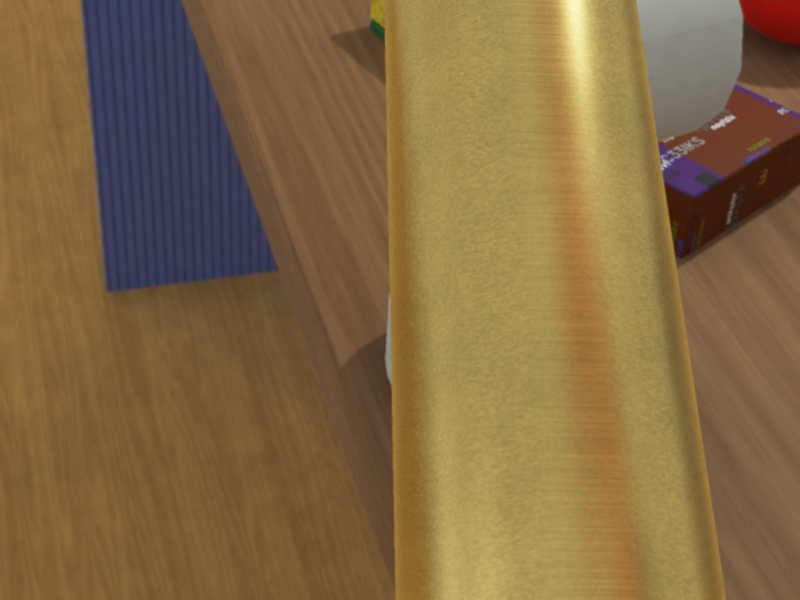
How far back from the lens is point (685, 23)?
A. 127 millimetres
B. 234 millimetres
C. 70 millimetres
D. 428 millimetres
D. 428 millimetres
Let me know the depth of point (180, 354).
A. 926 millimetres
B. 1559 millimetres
B. 1559 millimetres
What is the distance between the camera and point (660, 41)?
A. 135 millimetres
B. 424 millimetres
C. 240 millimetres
B. 424 millimetres
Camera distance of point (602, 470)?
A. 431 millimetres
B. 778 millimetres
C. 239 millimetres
C. 239 millimetres
